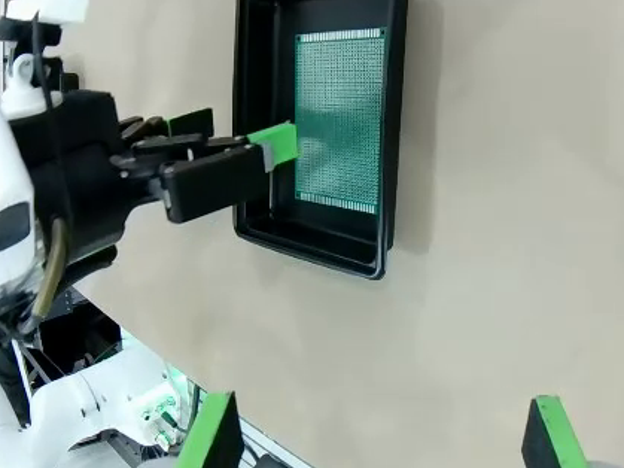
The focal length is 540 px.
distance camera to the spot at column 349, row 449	16.4 in.
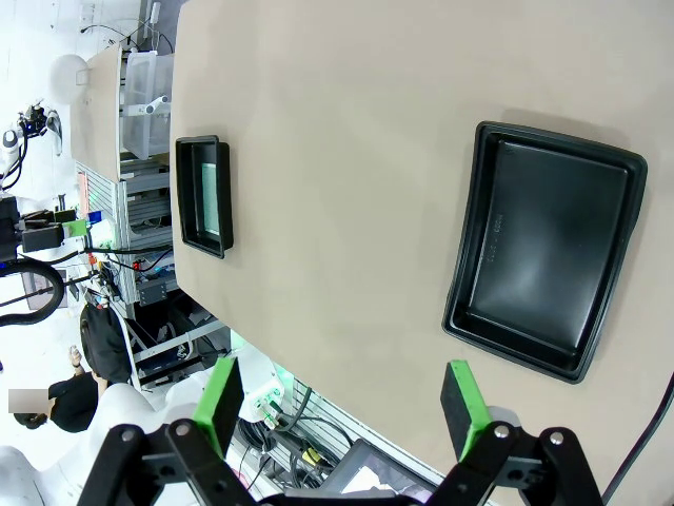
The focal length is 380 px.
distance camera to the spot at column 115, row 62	46.7 in.
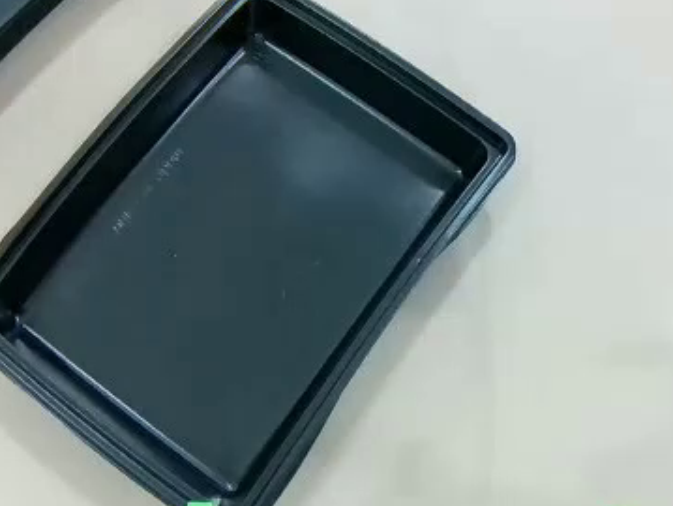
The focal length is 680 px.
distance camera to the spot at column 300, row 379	10.2 in.
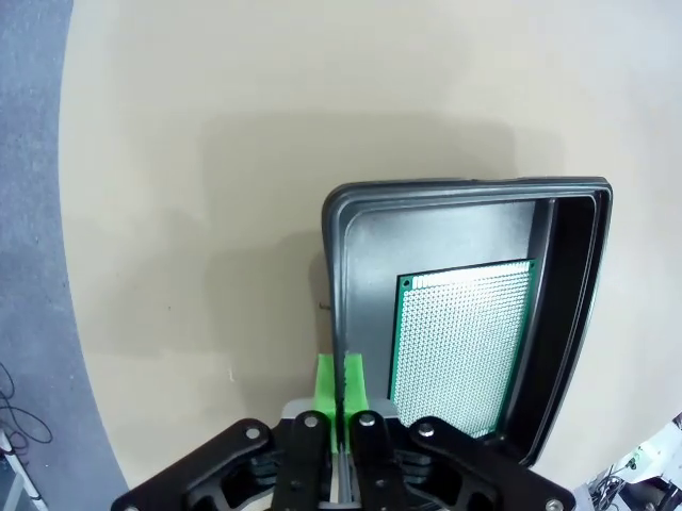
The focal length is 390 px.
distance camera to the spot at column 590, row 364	9.9 in.
